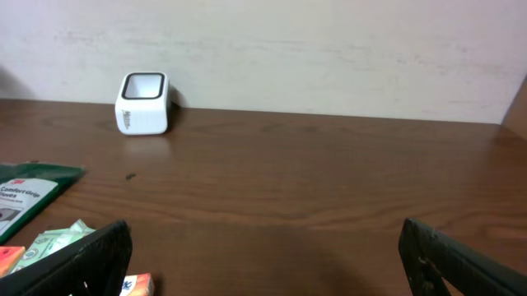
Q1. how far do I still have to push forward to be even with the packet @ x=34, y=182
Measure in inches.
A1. Close to 8.8 in.

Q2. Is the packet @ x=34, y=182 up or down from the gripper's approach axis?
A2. Move the gripper down.

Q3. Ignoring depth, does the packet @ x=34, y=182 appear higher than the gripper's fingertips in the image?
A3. Yes.

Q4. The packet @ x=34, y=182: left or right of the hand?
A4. Should be left.

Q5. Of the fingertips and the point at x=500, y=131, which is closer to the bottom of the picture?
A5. The fingertips are nearer the bottom of the picture than the point at x=500, y=131.

